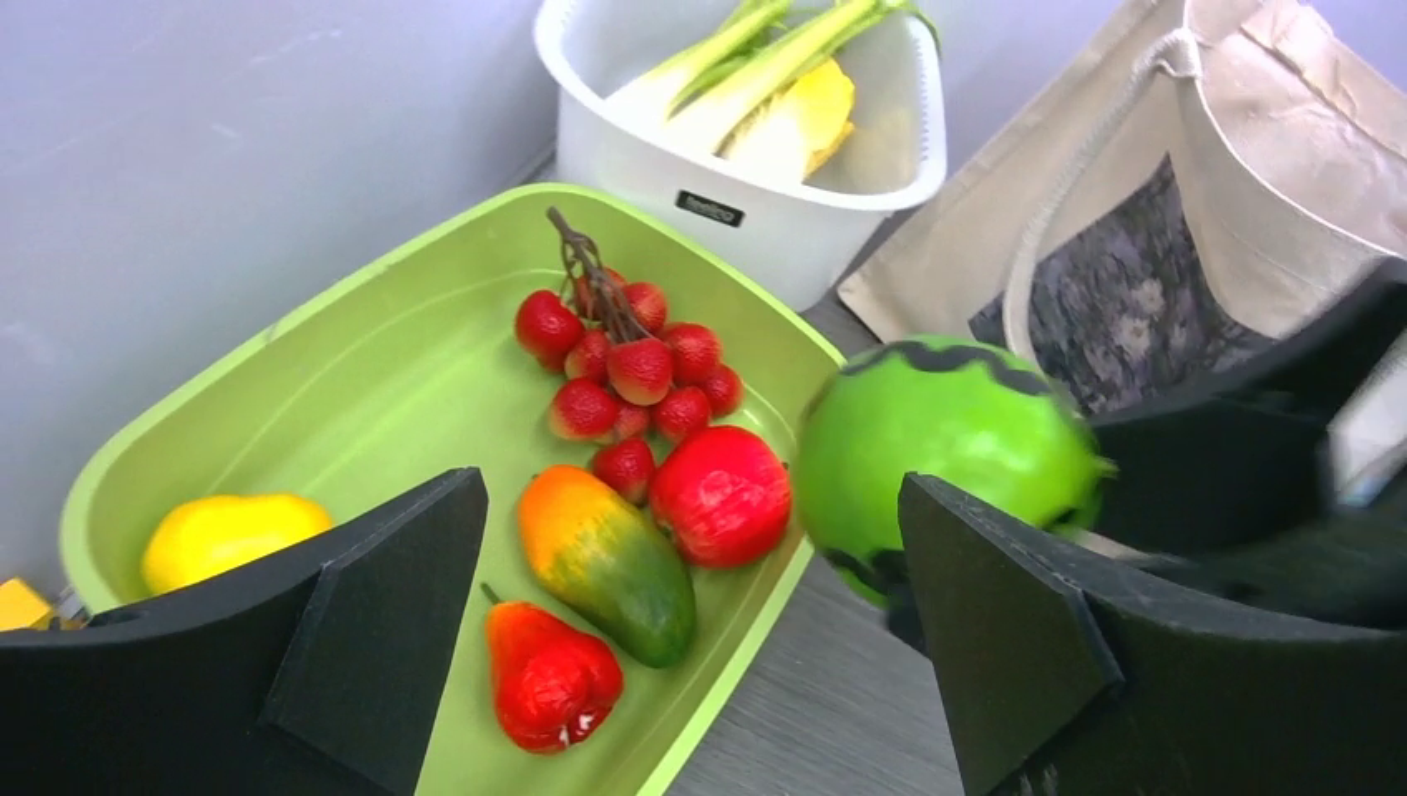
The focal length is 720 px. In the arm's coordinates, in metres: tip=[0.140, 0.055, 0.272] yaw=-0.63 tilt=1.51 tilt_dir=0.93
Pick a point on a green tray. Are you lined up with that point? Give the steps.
Green tray: pixel (384, 390)
Where the gripper would land if lowered vertically: (557, 719)
Offset right in the picture: about -0.121 m
Offset up in the picture: about 0.185 m
Picture right, in the arm's axes = (cos(yaw), sin(yaw)) = (cos(-0.63), sin(-0.63)) = (0.808, -0.589)
Picture up, in the arm's axes = (-sin(yaw), cos(yaw)) = (0.589, 0.808)
Move = offset right * picture right + offset up * picture up = -0.121 * (0.808, -0.589) + 0.185 * (0.589, 0.808) = (0.011, 0.221) m
New position = tip + move = (0.140, 0.055) + (0.011, 0.221) = (0.151, 0.276) m
Length of the move = sqrt(0.011^2 + 0.221^2) = 0.221 m
Lined up (within 0.02 m)? 0.221 >= 0.02, so no
